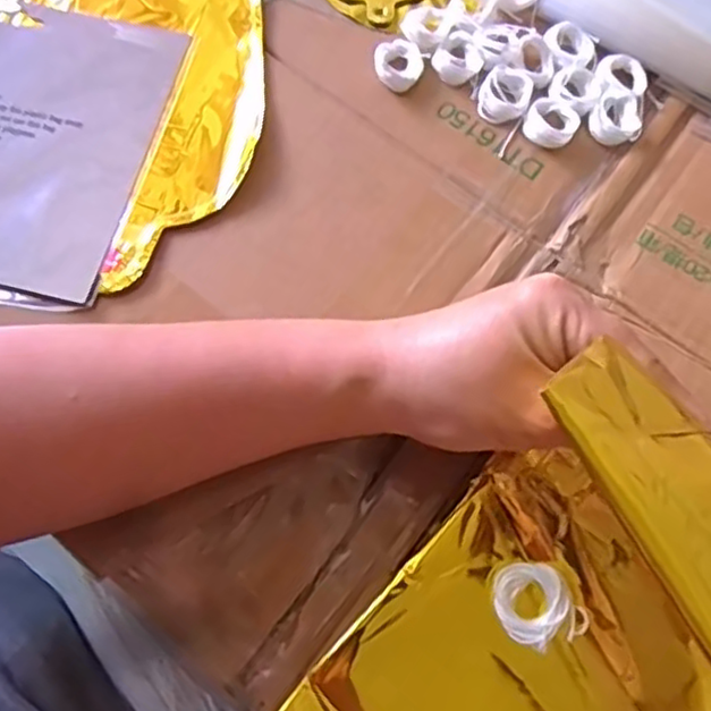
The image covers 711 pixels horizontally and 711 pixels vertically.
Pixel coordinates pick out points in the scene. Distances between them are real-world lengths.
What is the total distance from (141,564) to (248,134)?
21.1 centimetres

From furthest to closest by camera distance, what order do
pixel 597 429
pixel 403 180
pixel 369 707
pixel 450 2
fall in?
pixel 450 2 > pixel 403 180 > pixel 369 707 > pixel 597 429

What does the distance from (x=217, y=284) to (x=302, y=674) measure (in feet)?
0.569

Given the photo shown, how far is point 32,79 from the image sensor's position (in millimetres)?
383

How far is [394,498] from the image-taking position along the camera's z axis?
0.336 metres

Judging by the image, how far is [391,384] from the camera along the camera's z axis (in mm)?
284

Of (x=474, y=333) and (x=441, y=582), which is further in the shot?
(x=441, y=582)

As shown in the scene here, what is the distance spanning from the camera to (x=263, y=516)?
330 mm

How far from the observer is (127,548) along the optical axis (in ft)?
1.046

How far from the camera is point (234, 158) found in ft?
1.202

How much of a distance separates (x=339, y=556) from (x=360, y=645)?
0.116ft

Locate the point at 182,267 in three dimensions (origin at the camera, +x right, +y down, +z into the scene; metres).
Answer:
(-0.084, -0.043, 0.358)

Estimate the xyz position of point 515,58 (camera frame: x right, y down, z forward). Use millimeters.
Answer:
(88, -163, 408)

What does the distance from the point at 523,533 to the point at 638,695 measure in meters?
0.071

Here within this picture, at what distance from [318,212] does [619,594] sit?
215 mm

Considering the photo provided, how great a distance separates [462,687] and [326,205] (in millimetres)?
223

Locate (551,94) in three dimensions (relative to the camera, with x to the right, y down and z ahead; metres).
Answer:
(0.106, -0.141, 0.404)

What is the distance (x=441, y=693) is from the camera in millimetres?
312

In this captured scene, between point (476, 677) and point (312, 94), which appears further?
point (312, 94)

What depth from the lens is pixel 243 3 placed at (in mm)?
409

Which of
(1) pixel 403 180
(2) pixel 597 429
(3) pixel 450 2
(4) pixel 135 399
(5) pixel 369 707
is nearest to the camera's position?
(2) pixel 597 429

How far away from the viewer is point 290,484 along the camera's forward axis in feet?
1.098
